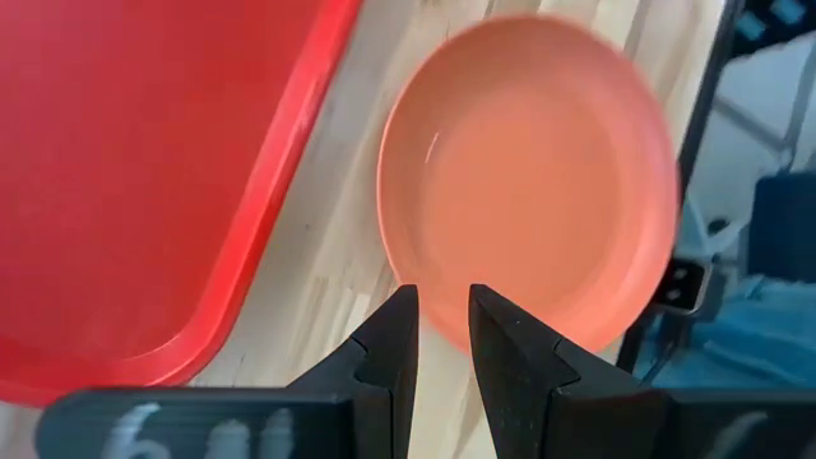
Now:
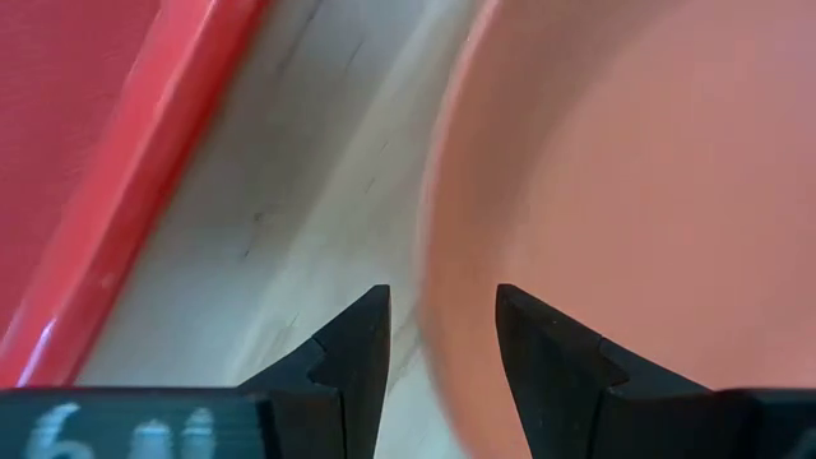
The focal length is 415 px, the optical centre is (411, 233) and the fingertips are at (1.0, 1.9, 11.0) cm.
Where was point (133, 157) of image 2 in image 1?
[256, 221]
